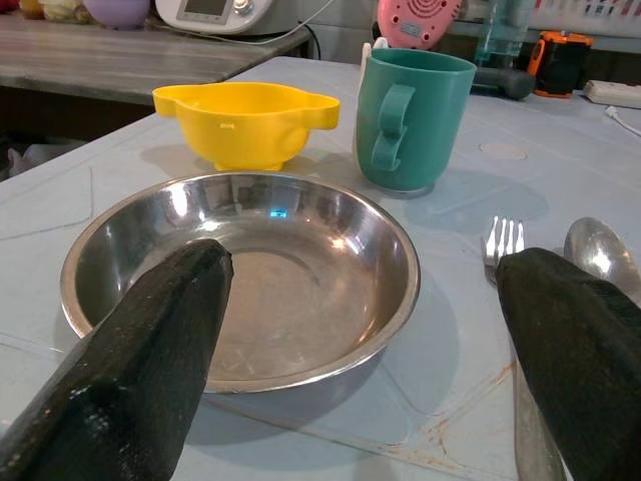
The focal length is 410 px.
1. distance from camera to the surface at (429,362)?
About 183 mm.
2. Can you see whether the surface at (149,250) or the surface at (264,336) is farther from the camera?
The surface at (149,250).
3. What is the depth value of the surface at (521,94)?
About 600 mm.
